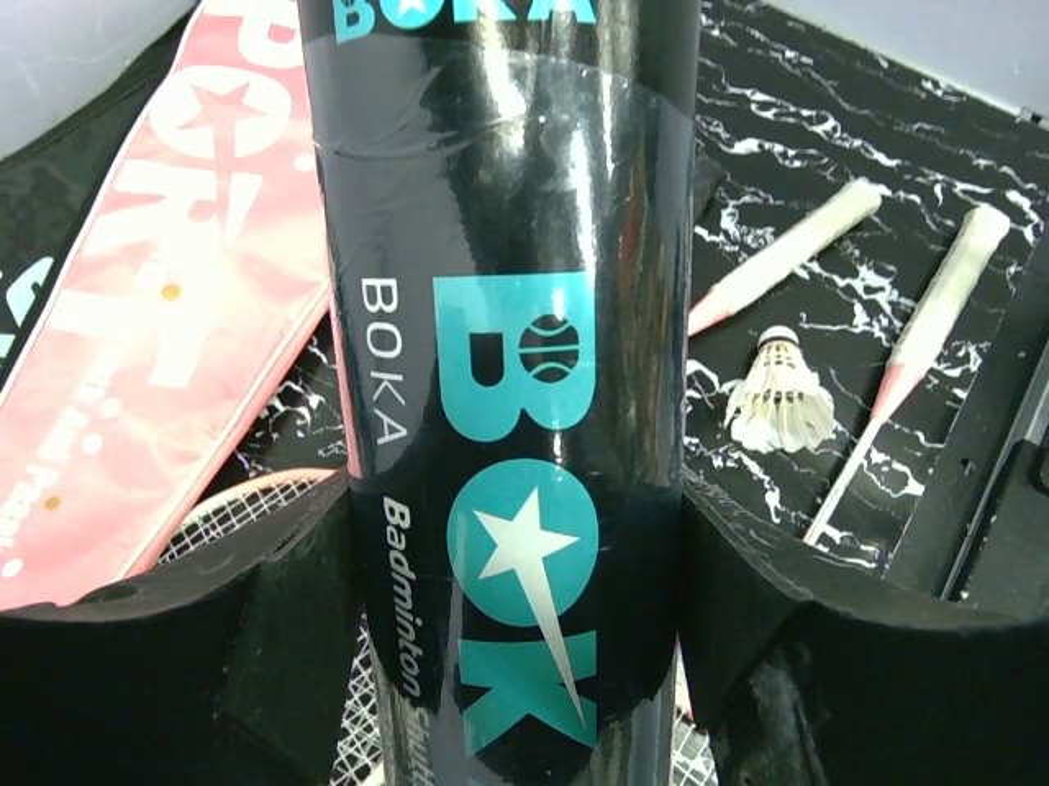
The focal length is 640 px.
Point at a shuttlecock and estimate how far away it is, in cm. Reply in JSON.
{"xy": [781, 408], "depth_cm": 42.9}
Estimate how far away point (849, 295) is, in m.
0.473
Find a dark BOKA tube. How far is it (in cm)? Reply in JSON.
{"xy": [504, 140], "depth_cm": 8.4}
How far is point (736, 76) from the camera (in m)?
0.565
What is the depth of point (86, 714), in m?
0.054
